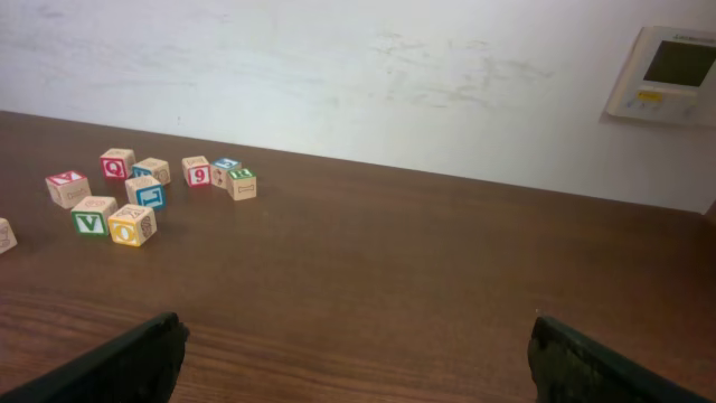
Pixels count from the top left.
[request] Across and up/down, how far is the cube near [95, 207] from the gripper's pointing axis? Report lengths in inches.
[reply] It's 10.6 in left and 3.6 in down in the gripper's frame.
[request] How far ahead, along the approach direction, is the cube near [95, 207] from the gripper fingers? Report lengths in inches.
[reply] Estimated 10.3 in.
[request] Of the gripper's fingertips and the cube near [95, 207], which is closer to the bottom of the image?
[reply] The gripper's fingertips are closer to the bottom edge than the cube near [95, 207].
